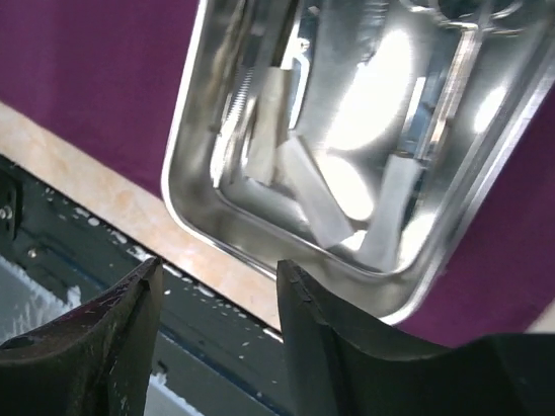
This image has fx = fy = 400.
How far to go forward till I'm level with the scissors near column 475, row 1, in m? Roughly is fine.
0.11 m
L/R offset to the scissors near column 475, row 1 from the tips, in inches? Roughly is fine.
right 5 in
